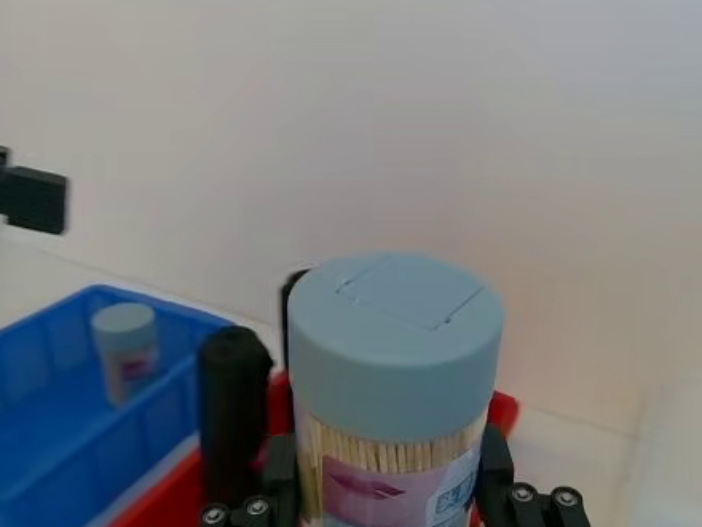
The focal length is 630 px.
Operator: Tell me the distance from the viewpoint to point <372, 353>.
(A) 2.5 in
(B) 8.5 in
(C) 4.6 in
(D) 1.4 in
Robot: (C)
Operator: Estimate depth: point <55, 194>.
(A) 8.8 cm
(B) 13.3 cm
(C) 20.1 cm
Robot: (C)
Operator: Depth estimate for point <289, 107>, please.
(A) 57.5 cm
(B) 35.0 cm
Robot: (A)
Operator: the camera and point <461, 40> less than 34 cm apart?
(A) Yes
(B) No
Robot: (B)
